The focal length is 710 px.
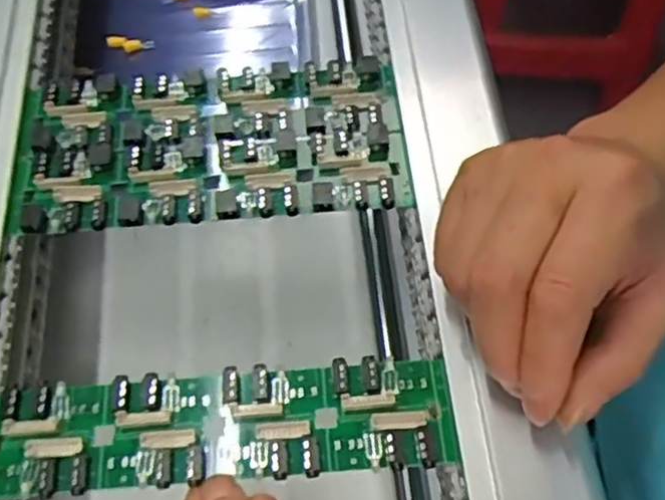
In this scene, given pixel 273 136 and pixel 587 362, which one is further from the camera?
pixel 273 136

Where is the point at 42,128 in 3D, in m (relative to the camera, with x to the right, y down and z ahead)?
(-0.138, -0.058, 0.339)

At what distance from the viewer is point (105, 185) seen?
1.070 feet

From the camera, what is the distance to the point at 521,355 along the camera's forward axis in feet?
0.778

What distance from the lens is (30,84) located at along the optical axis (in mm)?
361

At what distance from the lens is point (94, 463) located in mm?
267

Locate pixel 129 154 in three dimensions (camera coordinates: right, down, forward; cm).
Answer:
(-9.5, -4.5, 33.5)

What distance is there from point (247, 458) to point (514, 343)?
109mm

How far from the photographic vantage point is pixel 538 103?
128.2 cm

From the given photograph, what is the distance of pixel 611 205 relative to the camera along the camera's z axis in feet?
0.750

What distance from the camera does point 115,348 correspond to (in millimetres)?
401

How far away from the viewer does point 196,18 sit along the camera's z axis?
493 mm

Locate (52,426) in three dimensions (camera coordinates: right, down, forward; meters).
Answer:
(-0.109, 0.069, 0.274)

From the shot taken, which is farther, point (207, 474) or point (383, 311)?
point (383, 311)

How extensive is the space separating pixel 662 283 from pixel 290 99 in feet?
0.621

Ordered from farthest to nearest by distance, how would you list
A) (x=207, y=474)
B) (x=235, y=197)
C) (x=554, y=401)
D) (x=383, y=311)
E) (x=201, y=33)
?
(x=201, y=33), (x=383, y=311), (x=235, y=197), (x=207, y=474), (x=554, y=401)

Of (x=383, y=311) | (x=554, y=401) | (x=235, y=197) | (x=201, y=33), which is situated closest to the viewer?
(x=554, y=401)

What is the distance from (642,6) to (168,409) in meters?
1.110

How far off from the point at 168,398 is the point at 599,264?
0.549 feet

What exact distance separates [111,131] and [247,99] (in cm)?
6.6

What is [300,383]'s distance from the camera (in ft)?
0.927

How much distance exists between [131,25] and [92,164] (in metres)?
0.191
